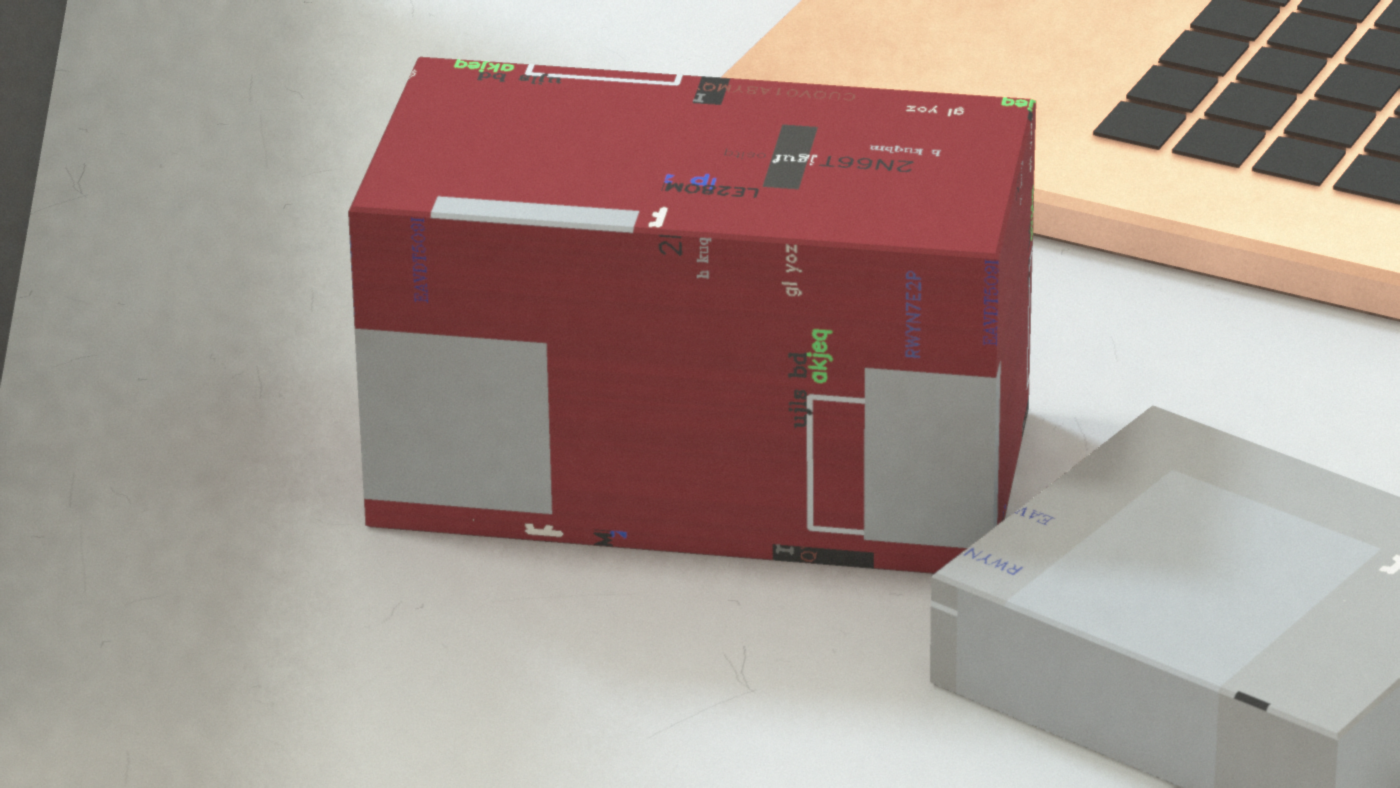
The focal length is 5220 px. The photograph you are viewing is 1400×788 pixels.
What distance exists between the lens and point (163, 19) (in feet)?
4.078

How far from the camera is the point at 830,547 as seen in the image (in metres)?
1.036

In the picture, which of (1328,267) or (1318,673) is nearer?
(1318,673)

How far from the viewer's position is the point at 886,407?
1017 mm

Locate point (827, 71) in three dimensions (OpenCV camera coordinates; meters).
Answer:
(0.029, -0.074, 1.191)

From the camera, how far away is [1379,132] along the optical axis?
1161 millimetres

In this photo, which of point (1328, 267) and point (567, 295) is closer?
point (567, 295)

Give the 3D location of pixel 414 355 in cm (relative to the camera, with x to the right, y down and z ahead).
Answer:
(-5.6, -0.8, 102.9)

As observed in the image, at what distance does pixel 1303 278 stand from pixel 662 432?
0.168 m

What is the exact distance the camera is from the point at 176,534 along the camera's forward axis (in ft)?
3.452

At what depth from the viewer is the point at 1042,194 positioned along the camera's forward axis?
114.3cm

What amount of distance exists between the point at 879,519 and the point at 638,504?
0.159 feet

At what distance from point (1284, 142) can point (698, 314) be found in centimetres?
19.9

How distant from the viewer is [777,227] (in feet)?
3.297

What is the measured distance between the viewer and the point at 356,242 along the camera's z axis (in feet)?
3.338

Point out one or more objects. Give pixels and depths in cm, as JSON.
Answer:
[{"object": "box", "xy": [694, 313], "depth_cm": 101.3}]

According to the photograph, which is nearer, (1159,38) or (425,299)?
(425,299)

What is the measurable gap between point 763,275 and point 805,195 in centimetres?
2.0
